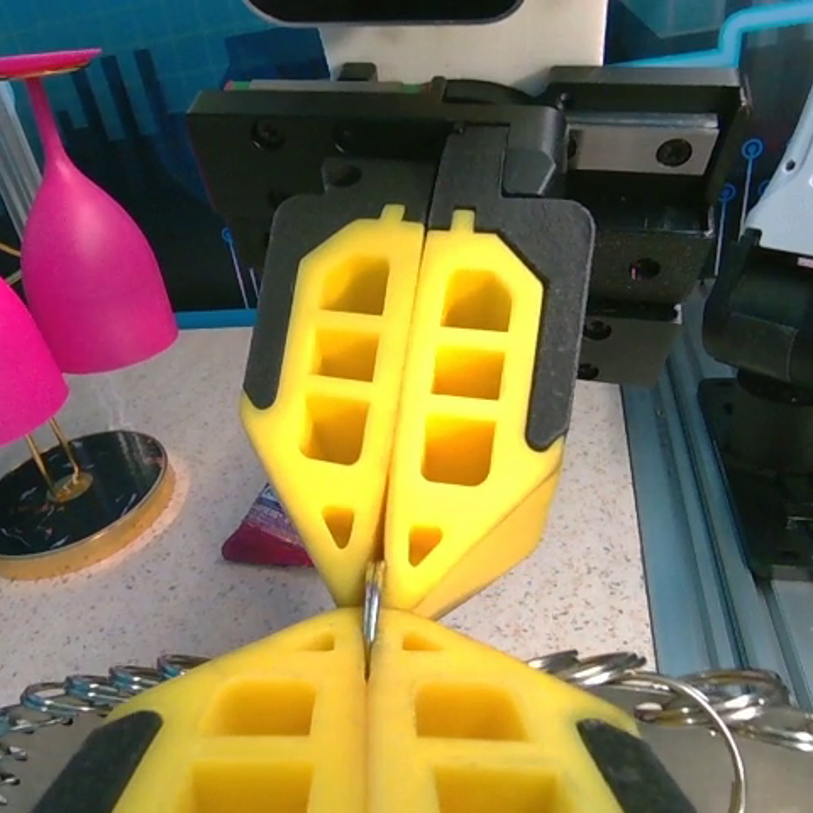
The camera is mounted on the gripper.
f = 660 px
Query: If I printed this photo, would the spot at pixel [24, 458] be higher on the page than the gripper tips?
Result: Yes.
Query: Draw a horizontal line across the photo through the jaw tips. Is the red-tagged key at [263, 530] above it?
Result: Yes.
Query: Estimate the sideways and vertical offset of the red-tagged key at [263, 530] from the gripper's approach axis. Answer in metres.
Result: 0.069 metres left, 0.195 metres down.
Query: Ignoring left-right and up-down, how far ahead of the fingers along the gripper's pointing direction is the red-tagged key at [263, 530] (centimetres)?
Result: About 27.7 centimetres.
